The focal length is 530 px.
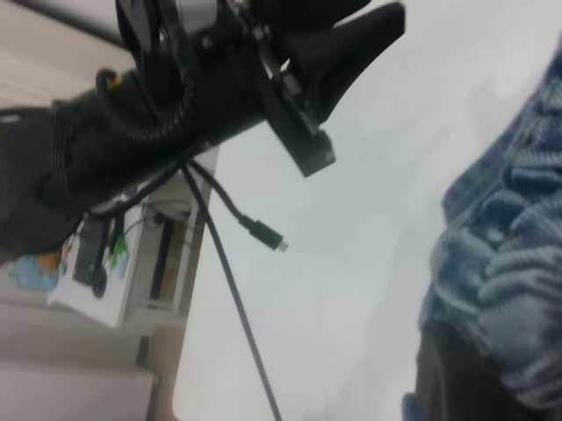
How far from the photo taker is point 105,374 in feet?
10.323

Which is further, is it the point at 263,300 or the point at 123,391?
the point at 123,391

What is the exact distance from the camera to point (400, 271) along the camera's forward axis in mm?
484

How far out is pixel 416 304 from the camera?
0.462 m

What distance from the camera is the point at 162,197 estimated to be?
201.4cm

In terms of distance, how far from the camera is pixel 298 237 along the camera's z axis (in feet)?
2.114

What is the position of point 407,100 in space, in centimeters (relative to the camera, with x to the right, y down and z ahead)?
(12.7, -11.3, 52.1)

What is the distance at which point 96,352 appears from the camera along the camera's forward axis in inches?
137.09

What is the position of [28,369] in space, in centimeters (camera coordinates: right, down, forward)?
(-133.9, 83.2, 291.3)

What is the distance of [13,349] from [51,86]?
9.085 ft

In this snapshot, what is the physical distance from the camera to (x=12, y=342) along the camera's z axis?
10.545 feet

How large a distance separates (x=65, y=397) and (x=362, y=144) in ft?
9.927

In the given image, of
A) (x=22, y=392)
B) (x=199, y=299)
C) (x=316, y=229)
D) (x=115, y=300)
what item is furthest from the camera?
(x=22, y=392)

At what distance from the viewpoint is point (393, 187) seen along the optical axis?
0.514 meters

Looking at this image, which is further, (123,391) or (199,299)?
(123,391)

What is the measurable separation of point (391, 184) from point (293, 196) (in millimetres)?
178

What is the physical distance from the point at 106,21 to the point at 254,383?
2.243 ft
